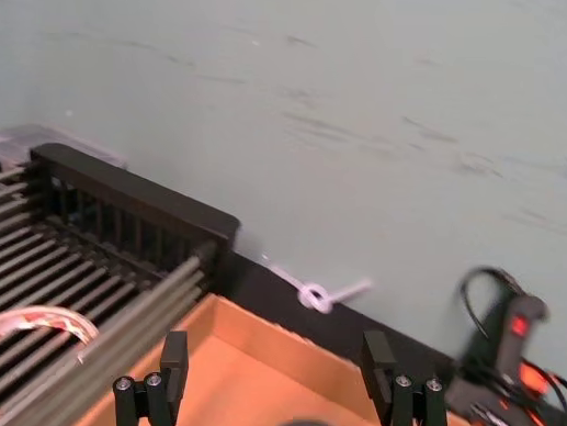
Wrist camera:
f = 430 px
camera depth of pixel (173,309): 298 mm.
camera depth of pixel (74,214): 405 mm.
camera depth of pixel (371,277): 384 mm.
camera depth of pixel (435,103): 303 mm.
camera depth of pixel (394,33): 299 mm.
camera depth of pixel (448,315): 362 mm.
